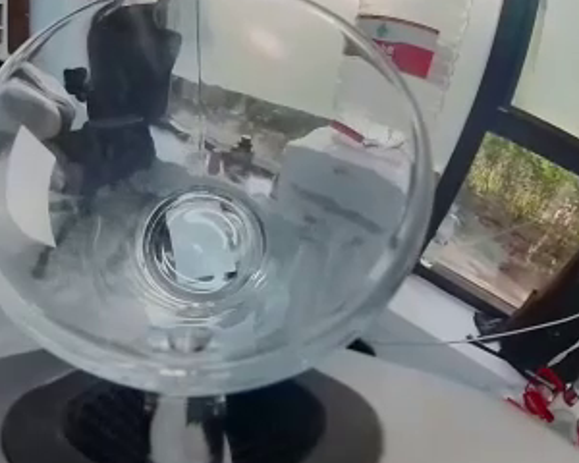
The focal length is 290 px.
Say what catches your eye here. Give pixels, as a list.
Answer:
- clear glass cup [199,191]

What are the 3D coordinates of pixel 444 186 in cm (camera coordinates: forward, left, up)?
(104.6, -56.7, 14.6)

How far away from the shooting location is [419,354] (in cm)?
105.6

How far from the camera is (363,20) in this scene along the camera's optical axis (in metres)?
0.538

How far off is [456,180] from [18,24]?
3630 millimetres

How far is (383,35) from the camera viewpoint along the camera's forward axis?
1.703ft

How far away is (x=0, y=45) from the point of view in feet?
4.880

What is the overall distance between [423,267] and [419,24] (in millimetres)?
968

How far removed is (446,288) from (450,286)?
0.018m

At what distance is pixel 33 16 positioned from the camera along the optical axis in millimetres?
1574

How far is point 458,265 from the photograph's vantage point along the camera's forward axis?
126.6cm

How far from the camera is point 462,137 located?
0.955 meters

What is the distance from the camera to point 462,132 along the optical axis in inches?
37.22

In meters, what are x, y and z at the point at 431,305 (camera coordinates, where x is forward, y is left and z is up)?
(1.133, -0.546, -0.289)
